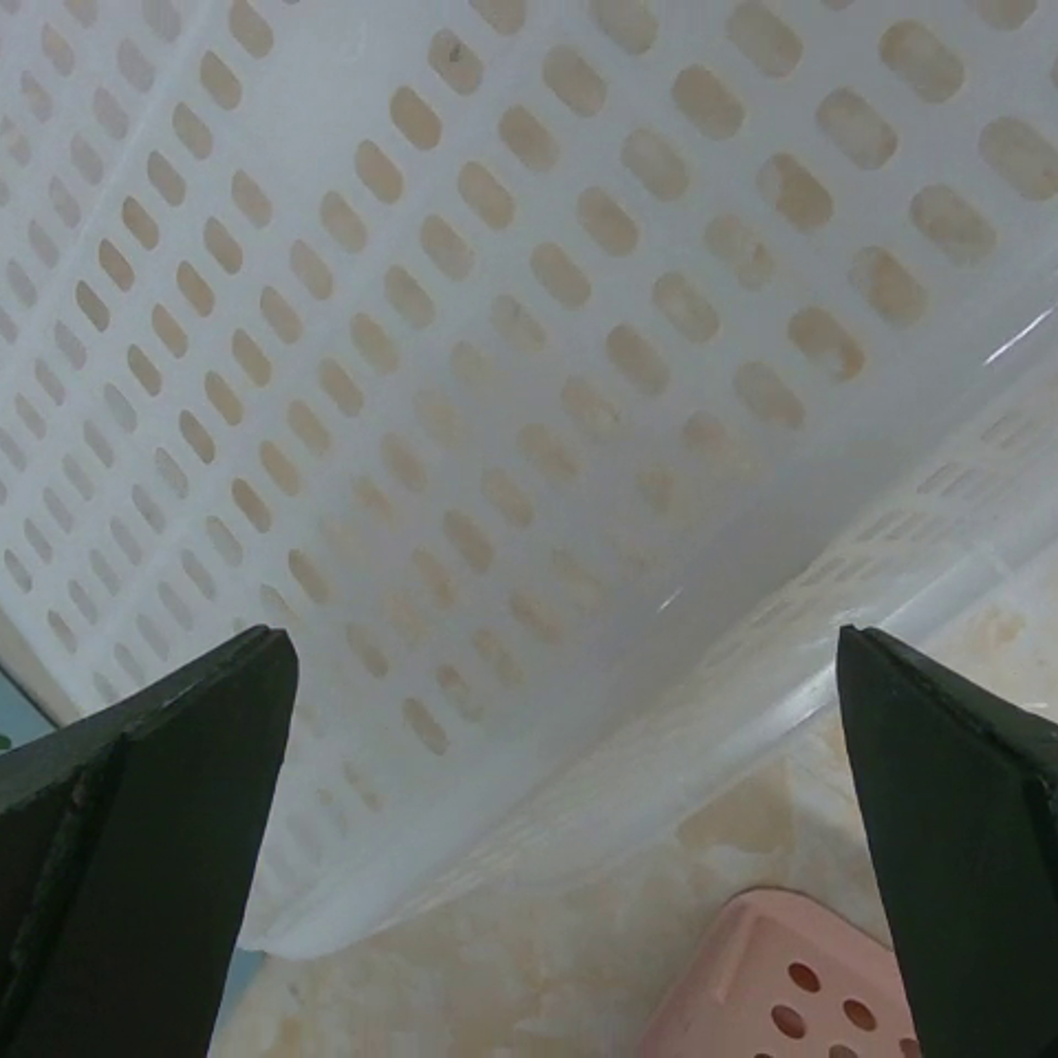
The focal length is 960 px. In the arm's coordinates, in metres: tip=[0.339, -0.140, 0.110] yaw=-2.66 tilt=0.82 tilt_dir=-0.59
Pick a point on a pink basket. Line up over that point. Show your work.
Pink basket: at (790, 990)
Spot straight below the gripper: (733, 552)
Error right in the picture ≈ 0.023 m
Error up in the picture ≈ -0.099 m
Picture right, in the arm's axes = (cos(yaw), sin(yaw)) = (cos(-2.66), sin(-2.66)) = (-0.886, -0.463)
Picture up, in the arm's axes = (-sin(yaw), cos(yaw)) = (0.463, -0.886)
Move = error right · picture right + error up · picture up = 0.023 · (-0.886, -0.463) + (-0.099) · (0.463, -0.886) = (-0.066, 0.077) m
New position = tip + move = (0.339, -0.140) + (-0.066, 0.077) = (0.273, -0.063) m
Distance to move = √((-0.066)² + 0.077²) = 0.101 m
Lined up to begin with (within 0.02 m)? 0.101 ≥ 0.02, so no
